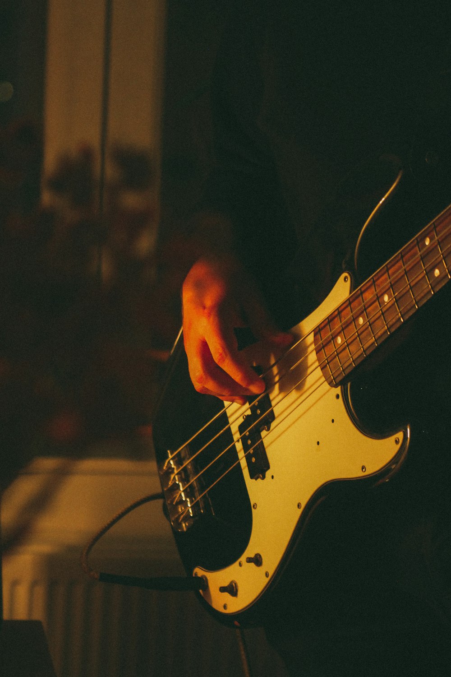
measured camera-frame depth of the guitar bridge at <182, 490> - 84.2 cm
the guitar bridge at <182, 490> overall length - 8.0 cm
